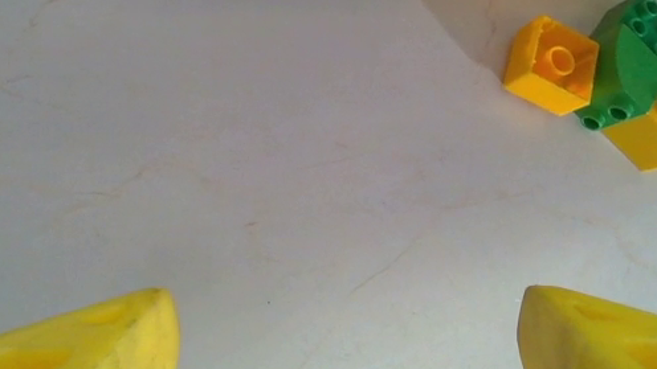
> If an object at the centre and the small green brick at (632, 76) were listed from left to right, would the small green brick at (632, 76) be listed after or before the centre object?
After.
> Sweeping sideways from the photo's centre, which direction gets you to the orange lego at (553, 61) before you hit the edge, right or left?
Right.
